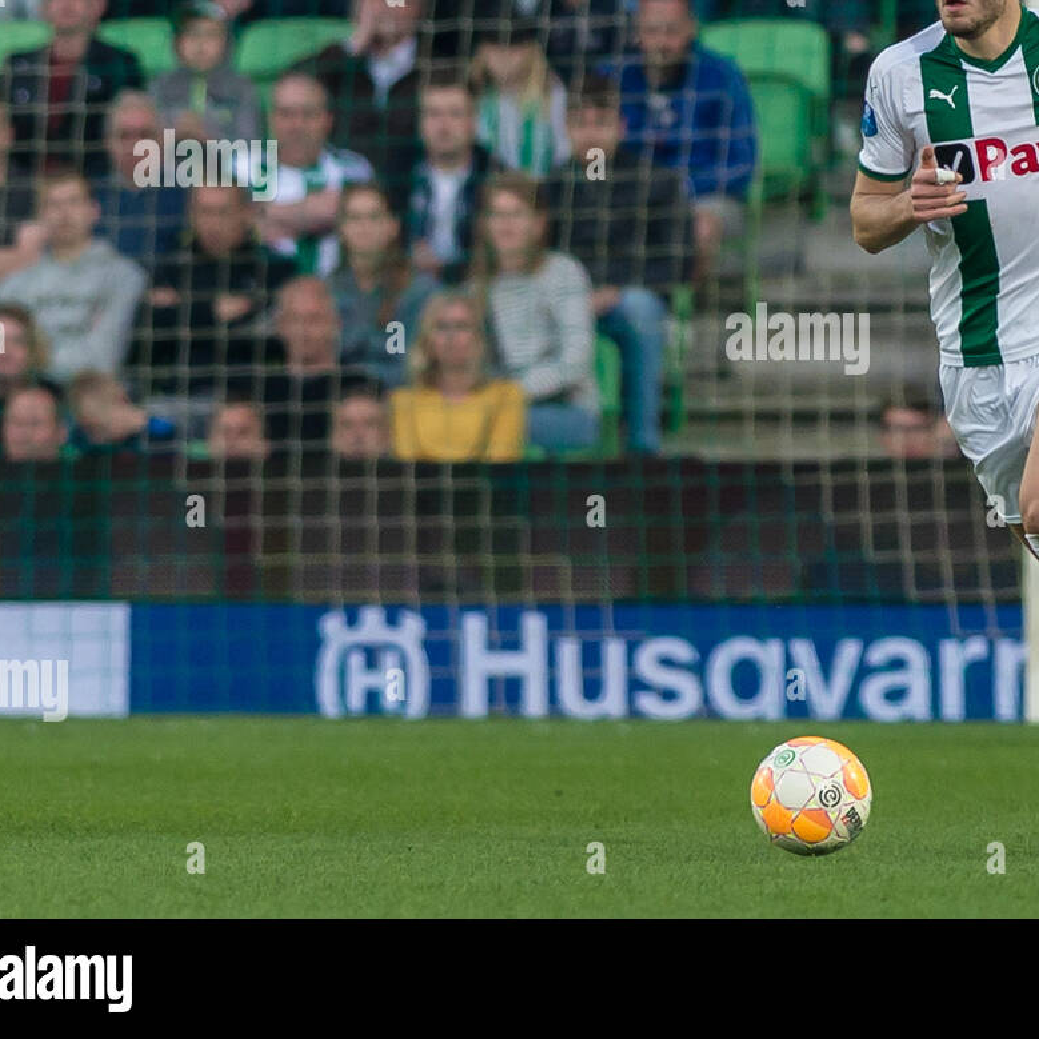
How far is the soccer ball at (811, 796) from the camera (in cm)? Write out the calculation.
Edges: (749, 795), (873, 795)
Real size: about 27.3 cm
Apparent size = 873 - 749 = 124 px
Focal length: about 2780 px
Distance from the camera = focal length * real size / apparent size = 2780 * 27.3 / 124 = 612.0 cm
